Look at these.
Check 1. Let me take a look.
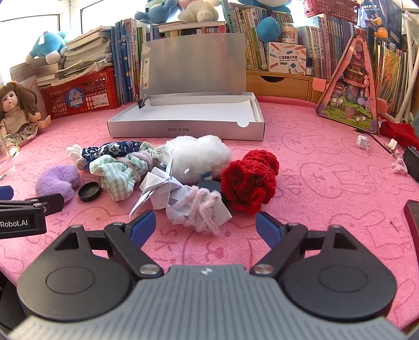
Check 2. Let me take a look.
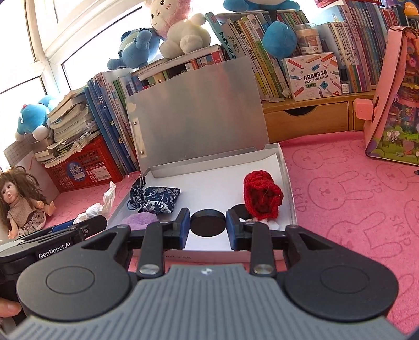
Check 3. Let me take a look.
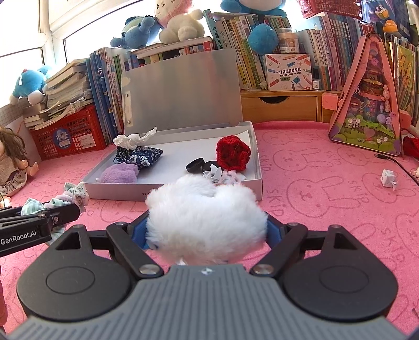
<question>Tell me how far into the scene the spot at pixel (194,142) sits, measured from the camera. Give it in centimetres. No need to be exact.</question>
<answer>approx. 45cm</answer>
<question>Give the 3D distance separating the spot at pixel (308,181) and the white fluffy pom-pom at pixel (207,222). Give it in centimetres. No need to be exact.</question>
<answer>approx. 22cm</answer>
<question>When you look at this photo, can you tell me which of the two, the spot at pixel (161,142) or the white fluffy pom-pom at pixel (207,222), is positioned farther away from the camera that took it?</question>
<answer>the spot at pixel (161,142)</answer>
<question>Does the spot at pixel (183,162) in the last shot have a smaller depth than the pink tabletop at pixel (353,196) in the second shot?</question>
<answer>no</answer>
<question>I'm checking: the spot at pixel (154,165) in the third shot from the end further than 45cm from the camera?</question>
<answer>no</answer>
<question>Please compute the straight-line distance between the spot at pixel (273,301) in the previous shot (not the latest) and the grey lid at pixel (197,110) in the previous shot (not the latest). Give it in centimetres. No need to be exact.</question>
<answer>approx. 40cm</answer>
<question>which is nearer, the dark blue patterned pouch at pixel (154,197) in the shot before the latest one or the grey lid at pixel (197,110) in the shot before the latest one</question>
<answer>the dark blue patterned pouch</answer>
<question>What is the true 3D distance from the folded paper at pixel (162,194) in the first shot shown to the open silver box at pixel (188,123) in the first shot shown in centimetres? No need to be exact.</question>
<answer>approx. 18cm</answer>
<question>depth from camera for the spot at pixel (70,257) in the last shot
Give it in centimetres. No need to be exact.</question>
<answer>approx. 5cm</answer>
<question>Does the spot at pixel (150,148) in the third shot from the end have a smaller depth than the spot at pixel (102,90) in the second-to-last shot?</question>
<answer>yes</answer>
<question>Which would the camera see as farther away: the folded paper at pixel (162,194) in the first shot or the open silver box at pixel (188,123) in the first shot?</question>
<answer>the open silver box</answer>
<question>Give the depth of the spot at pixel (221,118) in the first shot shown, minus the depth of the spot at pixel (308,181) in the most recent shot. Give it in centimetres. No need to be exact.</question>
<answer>14cm</answer>
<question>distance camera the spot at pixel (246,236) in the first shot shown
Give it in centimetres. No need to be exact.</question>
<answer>approx. 17cm</answer>
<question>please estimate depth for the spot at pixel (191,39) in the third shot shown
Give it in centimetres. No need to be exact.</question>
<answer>approx. 42cm</answer>
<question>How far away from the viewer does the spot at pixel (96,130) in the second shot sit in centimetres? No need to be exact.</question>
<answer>approx. 46cm</answer>
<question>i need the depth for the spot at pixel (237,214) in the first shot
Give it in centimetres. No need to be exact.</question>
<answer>approx. 19cm</answer>
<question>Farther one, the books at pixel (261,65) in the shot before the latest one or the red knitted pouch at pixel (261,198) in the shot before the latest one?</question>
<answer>the books</answer>
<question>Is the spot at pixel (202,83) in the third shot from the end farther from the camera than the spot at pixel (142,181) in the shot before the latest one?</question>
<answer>yes</answer>
